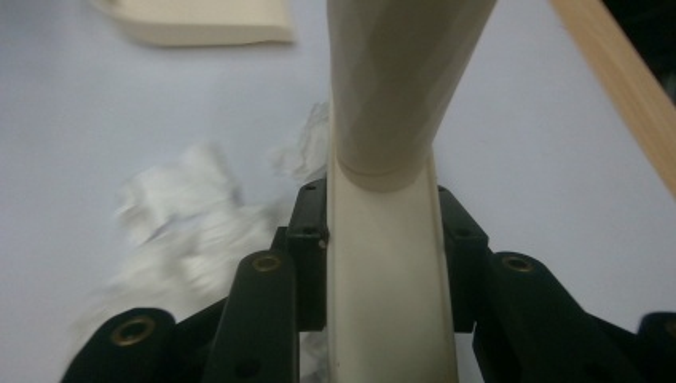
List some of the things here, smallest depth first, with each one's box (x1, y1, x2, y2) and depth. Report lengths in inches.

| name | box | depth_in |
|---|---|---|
| beige plastic object | [328, 0, 494, 190] | 2.5 |
| beige plastic object | [327, 155, 458, 383] | 3.5 |
| crumpled white tissue | [77, 144, 279, 342] | 6.0 |
| crumpled white tissue | [269, 102, 330, 184] | 7.0 |

